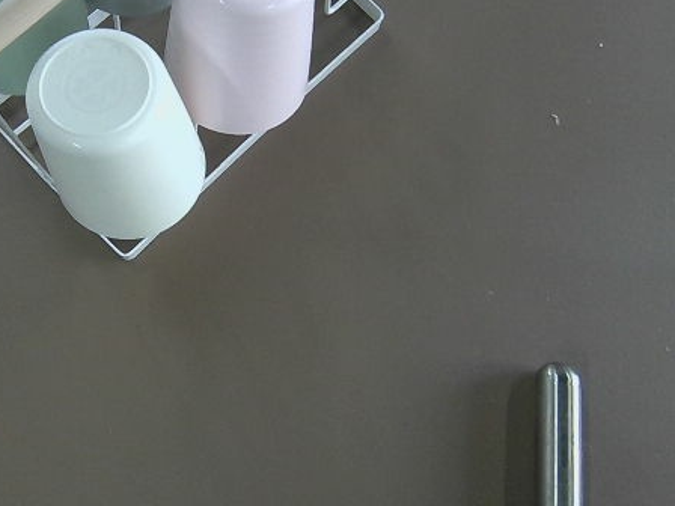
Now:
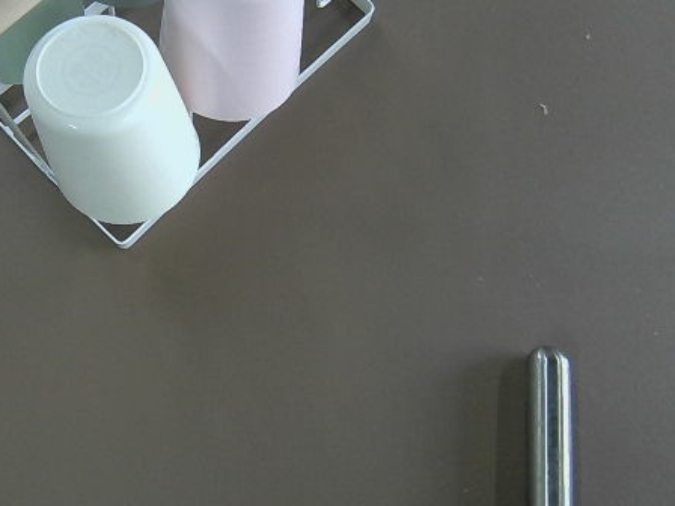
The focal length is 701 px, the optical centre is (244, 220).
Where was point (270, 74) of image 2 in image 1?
[279, 88]
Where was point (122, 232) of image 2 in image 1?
[126, 245]
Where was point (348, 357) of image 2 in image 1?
[355, 372]
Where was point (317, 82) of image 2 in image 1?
[325, 90]
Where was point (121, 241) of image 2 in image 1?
[124, 253]
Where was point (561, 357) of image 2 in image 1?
[571, 374]
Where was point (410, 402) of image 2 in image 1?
[418, 419]
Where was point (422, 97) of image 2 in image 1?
[432, 106]
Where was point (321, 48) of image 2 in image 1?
[330, 56]
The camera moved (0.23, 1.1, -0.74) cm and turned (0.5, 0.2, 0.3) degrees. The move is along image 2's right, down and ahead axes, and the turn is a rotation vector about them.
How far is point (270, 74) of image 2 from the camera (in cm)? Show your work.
Match in image 1: (279, 88)
Lens distortion: small
Corrected for the turn = (279, 88) rotated by (-0.5, -0.2, -0.3) degrees = (276, 94)
Disparity in y = 94 − 74 = 20 px
Pixels from centre = 94 − 220 = -126 px
Depth = (focal length × move down − pixels from centre × move ahead) ÷ disparity = (701 × 1.1 − (-126) × (-0.74)) ÷ 20 = (771.1 − 93.24) ÷ 20 = 677.86 ÷ 20 = 33.9 cm
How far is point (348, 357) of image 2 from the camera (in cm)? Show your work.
Match in image 1: (355, 372)
Lens distortion: small
Corrected for the turn = (355, 372) rotated by (-0.5, -0.2, -0.3) degrees = (354, 378)
Disparity in y = 378 − 357 = 21 px
Pixels from centre = 378 − 220 = 158 px
Depth = (focal length × move down − pixels from centre × move ahead) ÷ disparity = (701 × 1.1 − 158 × (-0.74)) ÷ 21 = (771.1 − (-116.92)) ÷ 21 = 888.02 ÷ 21 = 42.3 cm
